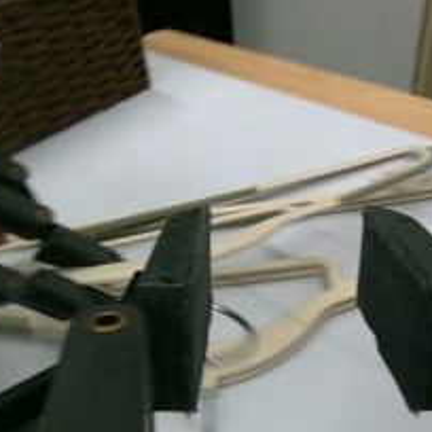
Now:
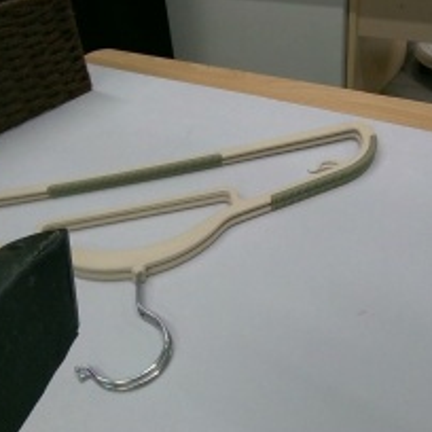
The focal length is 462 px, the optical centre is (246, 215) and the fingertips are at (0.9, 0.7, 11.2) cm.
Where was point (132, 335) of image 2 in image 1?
out of view
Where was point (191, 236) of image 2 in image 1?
[282, 333]
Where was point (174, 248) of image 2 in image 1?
[259, 353]
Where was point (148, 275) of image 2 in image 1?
[220, 387]
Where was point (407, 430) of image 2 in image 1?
out of view
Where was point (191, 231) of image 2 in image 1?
[281, 325]
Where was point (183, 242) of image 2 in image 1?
[271, 343]
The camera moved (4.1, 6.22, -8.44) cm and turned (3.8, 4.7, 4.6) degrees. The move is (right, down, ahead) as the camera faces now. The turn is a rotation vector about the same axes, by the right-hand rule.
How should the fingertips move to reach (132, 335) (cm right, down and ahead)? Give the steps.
In image 1: out of view, so can't triangulate
Depth ≈ 26.9 cm
Right of the camera = (x - centre x) × depth / focal length = (132 - 246) × 26.9 / 462 = -6.6 cm
Down from the camera = (y - centre y) × depth / focal length = (335 - 215) × 26.9 / 462 = 7.0 cm
From the fingertips = (right, down, depth) - fingertips = (-6.6, 7.0, 26.9) - (0.9, 0.7, 11.2) = (-7.5, 6.3, 15.7) cm
Between the fingers? no
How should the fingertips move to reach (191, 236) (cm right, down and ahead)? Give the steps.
In image 1: (282, 333)
Lens distortion: small
Without the rotation = (282, 333) rotated by (-3.8, -4.7, -4.6) degrees = (255, 364)
Shift in y = 364 - 236 = 128 px
Pixels from centre = 364 - 215 = 149 px
Depth = (focal length × move down - pixels from centre × move ahead) / shift = (462 × 6.22 - 149 × (-8.44)) / 128 = (2873.64 - (-1257.56)) / 128 = 4131.2 / 128 = 32.3 cm
Right of the camera = (x - centre x) × depth / focal length = (191 - 246) × 32.3 / 462 = -3.8 cm
Down from the camera = (y - centre y) × depth / focal length = (236 - 215) × 32.3 / 462 = 1.5 cm
From the fingertips = (right, down, depth) - fingertips = (-3.8, 1.5, 32.3) - (0.9, 0.7, 11.2) = (-4.7, 0.8, 21.1) cm
Between the fingers? no
